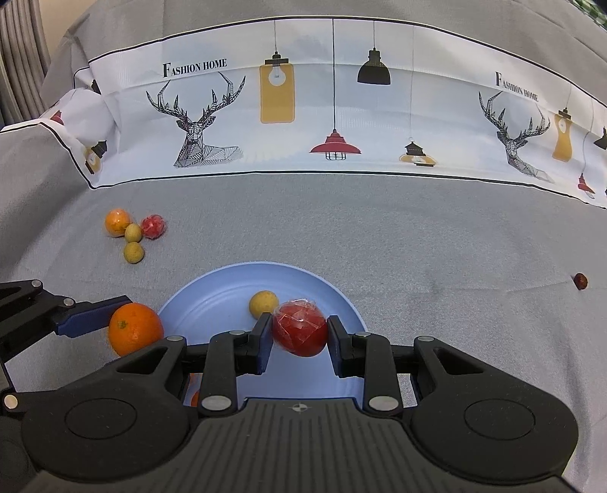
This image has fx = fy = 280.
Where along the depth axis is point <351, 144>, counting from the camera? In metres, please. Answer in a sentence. The depth is 0.447 metres.
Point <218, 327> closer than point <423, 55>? yes
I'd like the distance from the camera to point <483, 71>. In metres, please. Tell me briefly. Somewhere near 0.353 metres.
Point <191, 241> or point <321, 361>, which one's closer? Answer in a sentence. Point <321, 361> is the nearer one.
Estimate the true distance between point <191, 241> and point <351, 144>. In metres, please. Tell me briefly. 0.300 metres
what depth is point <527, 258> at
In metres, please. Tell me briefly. About 0.283 metres from the camera.
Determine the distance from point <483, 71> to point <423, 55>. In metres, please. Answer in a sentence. My estimate is 0.122 metres.
